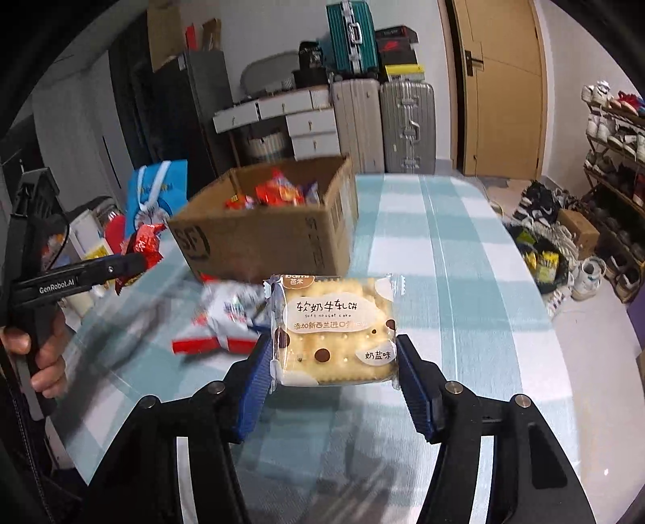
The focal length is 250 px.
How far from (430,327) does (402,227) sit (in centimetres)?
18.0

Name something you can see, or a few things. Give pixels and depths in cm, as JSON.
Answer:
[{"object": "box", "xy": [266, 238], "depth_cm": 22.1}, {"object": "white-and-red snack bag", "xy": [225, 323], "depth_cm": 19.3}]

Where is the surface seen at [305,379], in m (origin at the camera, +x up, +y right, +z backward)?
(-0.045, -0.013, -0.106)

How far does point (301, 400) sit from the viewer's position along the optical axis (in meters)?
0.180

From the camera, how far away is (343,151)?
1634mm

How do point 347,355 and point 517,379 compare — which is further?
point 517,379

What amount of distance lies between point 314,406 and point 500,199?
1.862 m

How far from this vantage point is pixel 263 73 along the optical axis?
1556 mm

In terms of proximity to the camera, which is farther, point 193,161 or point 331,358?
point 193,161

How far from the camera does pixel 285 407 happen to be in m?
0.175

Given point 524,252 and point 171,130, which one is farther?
point 171,130

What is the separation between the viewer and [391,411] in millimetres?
163

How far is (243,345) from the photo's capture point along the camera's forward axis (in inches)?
7.92

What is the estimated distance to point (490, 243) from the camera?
0.972ft

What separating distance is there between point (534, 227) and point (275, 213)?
4.724 ft

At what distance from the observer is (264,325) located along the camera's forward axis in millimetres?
199

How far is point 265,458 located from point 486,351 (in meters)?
0.202

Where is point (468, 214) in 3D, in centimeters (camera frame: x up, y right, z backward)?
(10.8, 22.4, -36.2)
